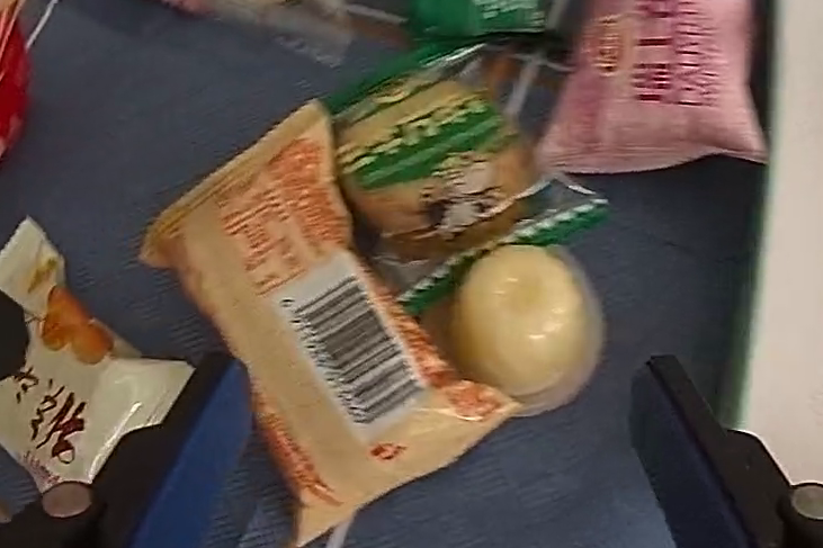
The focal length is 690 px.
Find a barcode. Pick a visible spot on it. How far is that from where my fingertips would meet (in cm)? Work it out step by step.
Where the fingertips would meet: pixel (438, 368), depth ≈ 12.9 cm
Barcode: pixel (330, 307), depth ≈ 15.8 cm
Ahead = object depth - fingertip depth = 15.8 - 12.9 = 2.9 cm
Right of the fingertips ≈ -2.5 cm
Down from the fingertips ≈ -0.6 cm
Straight-line distance = √(ahead² + right² + down²) = √(2.9² + (-2.5)² + (-0.6)²) = 3.9 cm
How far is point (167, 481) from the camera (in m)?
0.08
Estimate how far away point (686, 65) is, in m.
0.18
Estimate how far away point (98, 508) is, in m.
0.07
